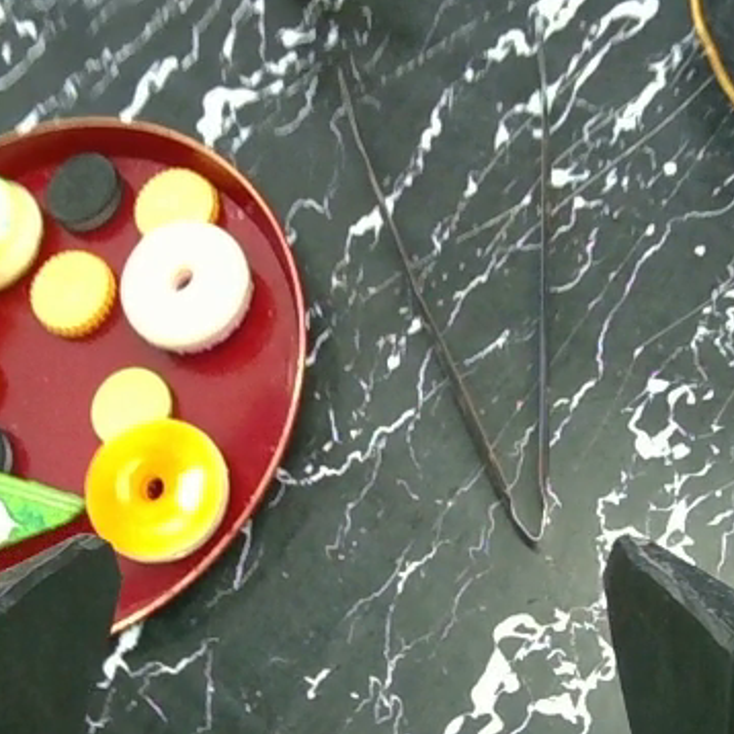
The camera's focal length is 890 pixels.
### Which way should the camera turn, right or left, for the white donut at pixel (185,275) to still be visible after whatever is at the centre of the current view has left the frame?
left

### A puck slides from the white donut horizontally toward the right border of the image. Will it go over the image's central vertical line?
yes

